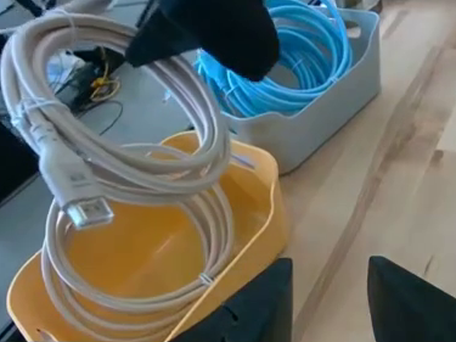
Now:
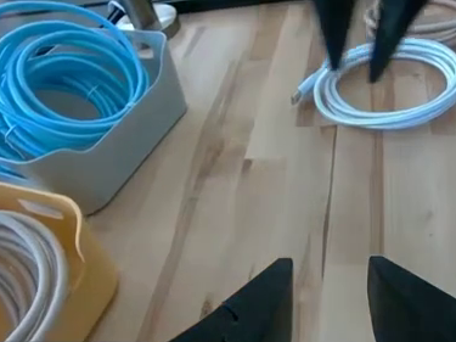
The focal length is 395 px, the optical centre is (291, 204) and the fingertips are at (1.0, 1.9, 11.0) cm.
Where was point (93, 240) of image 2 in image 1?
[280, 198]
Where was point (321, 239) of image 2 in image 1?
out of view
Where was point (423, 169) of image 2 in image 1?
out of view
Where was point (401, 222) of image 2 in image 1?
out of view
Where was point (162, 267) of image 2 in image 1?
[338, 239]
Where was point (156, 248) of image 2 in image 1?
[334, 219]
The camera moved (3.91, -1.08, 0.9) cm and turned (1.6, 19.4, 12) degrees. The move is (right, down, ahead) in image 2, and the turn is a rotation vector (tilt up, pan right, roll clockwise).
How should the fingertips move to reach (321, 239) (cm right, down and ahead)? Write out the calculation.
Same point in image 1: out of view, so can't triangulate
Depth by eye ≈ 31.3 cm
Right of the camera = (x - centre x) · depth / focal length = (321 - 291) · 31.3 / 395 = 2.4 cm
Down from the camera = (y - centre y) · depth / focal length = (239 - 204) · 31.3 / 395 = 2.8 cm
Offset = (right, down, depth) - fingertips = (2.4, 2.8, 31.3) - (1.0, 1.9, 11.0) = (1.4, 0.9, 20.3) cm
Is that point where the fingertips would close? no
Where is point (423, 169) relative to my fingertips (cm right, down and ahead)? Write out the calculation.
Same point in image 1: out of view, so can't triangulate
Depth by eye ≈ 33.7 cm
Right of the camera ≈ 11.4 cm
Down from the camera ≈ -2.9 cm
Offset = (right, down, depth) - fingertips = (11.4, -2.9, 33.7) - (1.0, 1.9, 11.0) = (10.4, -4.8, 22.7) cm
Is that point where the fingertips would close? no
